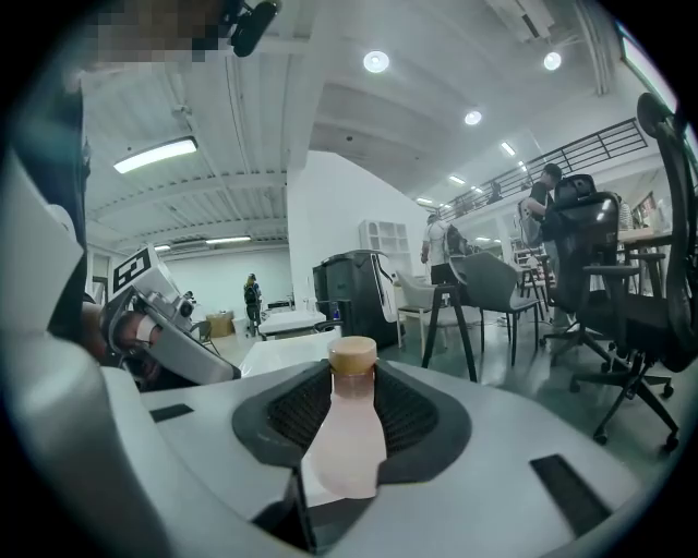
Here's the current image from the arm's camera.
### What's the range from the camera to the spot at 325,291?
Approx. 1.99 metres

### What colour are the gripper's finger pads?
Black

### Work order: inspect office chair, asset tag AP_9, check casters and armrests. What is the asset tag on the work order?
The asset tag is AP_9.

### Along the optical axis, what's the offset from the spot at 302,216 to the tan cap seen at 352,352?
Approx. -1.90 metres

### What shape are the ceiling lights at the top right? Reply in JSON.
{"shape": "round"}

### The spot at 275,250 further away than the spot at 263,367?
Yes

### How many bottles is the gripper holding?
Just one

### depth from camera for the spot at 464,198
Approx. 5.49 metres

